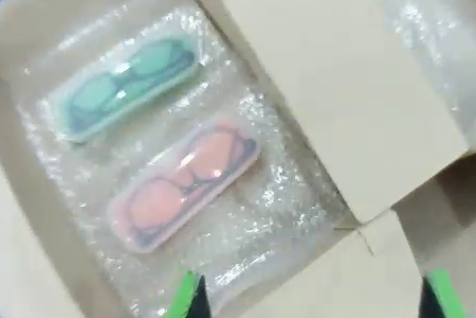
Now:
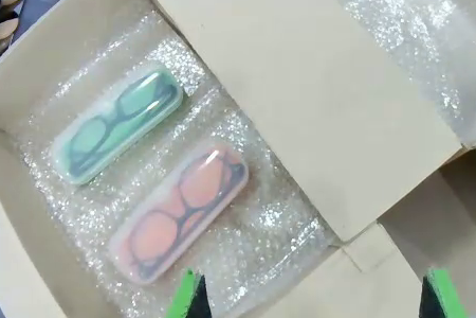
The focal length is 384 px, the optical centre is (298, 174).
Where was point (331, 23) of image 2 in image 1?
[363, 18]
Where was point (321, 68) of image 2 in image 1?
[349, 58]
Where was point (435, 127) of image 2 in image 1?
[447, 128]
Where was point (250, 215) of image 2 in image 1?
[255, 193]
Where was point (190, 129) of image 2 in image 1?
[202, 100]
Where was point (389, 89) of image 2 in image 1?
[410, 88]
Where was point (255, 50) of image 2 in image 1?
[290, 31]
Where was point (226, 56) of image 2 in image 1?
[261, 32]
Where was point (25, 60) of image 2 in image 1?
[37, 4]
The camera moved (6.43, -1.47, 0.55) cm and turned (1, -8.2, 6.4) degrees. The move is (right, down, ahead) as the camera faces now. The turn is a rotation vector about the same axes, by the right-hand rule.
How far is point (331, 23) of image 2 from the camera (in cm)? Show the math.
Match in image 1: (363, 18)
Lens distortion: too large to triangulate
Estimated depth ~ 33.0 cm
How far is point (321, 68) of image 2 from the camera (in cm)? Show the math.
Match in image 1: (349, 58)
Lens distortion: small
Without the rotation = (349, 58) rotated by (-1, 8.2, -6.4) degrees = (392, 54)
Disparity in x = 392 - 321 = 71 px
Pixels from centre = 392 - 298 = 94 px
Depth = (focal length * move right - pixels from centre * move ahead) / disparity = (384 * 6.43 - 94 * 0.55) / 71 = (2469.12 - 51.7) / 71 = 2417.42 / 71 = 34.0 cm
